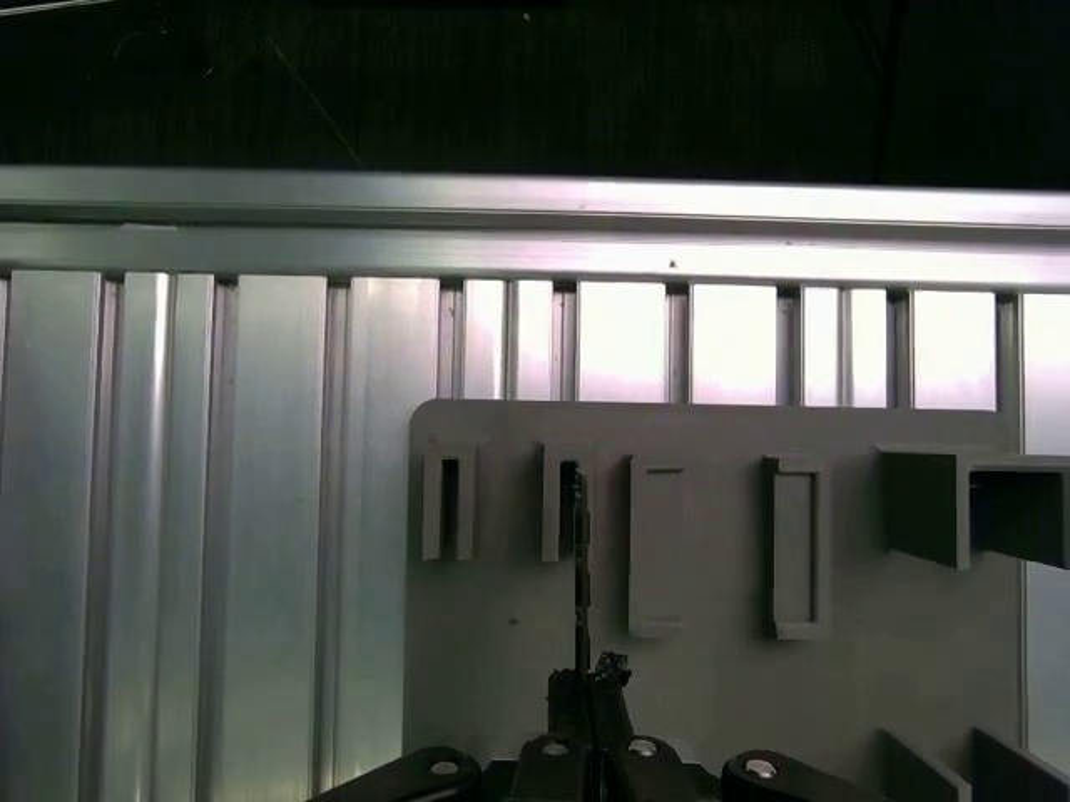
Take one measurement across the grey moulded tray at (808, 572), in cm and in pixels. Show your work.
Physical span ≈ 21.1 cm
Edge pixels: (406, 591), (1021, 606)
Span in the image = √((1021 − 406)² + (606 − 591)²) = 615 px
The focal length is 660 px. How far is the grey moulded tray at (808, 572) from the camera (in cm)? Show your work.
Depth = focal length × physical span / span in the image = 660 × 21.1 / 615 = 22.6 cm
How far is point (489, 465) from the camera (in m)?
0.221
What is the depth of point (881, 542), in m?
0.224
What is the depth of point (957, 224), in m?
0.233
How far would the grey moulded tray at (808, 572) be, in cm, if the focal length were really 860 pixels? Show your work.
Depth = focal length × physical span / span in the image = 860 × 21.1 / 615 = 29.5 cm
